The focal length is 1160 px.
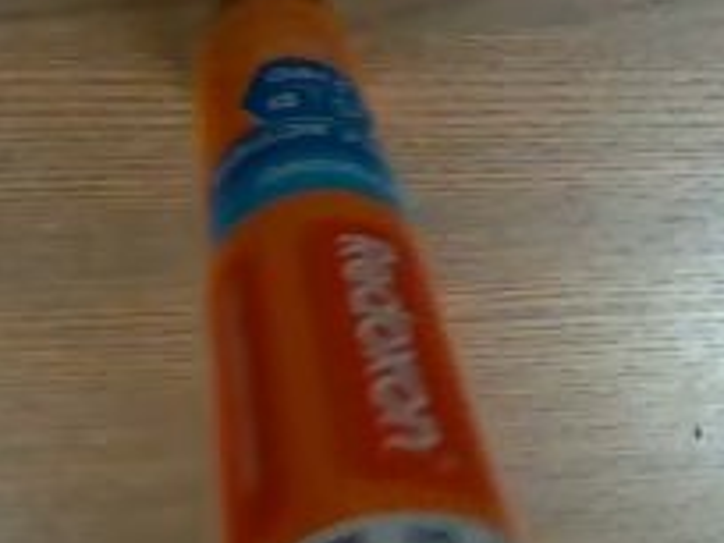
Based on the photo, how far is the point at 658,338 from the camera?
0.797ft

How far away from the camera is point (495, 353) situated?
0.785 feet

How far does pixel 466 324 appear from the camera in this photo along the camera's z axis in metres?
0.234

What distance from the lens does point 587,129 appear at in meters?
0.214

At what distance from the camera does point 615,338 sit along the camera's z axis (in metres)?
0.241

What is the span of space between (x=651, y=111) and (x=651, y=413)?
7.3 centimetres

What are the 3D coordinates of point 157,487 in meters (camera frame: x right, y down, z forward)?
(-0.044, 0.047, 0.247)

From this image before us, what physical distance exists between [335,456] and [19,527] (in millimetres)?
173

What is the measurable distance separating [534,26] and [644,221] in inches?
1.88

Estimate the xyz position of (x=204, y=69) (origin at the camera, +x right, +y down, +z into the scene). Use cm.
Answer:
(-2.6, -3.3, 18.9)

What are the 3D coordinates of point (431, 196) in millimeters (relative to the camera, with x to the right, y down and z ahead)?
(13, -14, 217)

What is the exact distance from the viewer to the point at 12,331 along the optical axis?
221mm

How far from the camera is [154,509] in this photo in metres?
0.250

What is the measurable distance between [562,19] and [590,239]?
0.151 ft

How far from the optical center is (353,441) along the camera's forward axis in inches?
3.77

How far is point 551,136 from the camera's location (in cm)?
21.4
